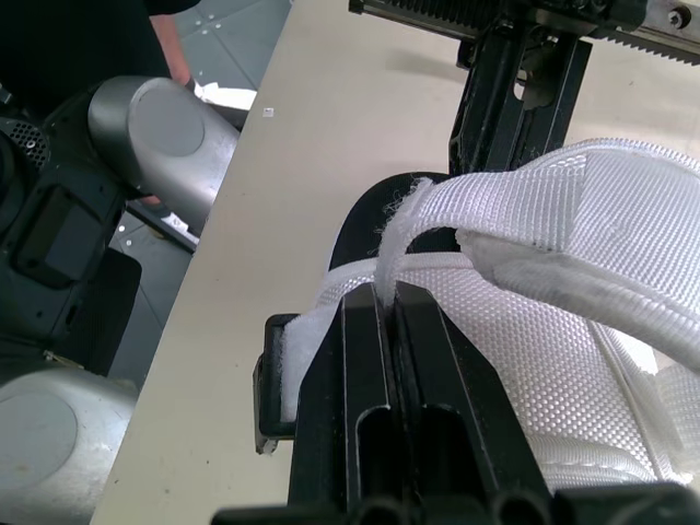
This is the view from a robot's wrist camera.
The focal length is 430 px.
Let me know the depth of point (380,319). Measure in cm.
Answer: around 8.2 centimeters
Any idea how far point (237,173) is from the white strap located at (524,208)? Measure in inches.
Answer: around 5.1 inches
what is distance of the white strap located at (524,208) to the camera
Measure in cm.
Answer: around 7.6 centimeters
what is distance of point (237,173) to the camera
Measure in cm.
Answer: around 17.6 centimeters
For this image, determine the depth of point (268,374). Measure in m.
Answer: around 0.096 meters
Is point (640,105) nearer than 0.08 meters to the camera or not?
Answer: no
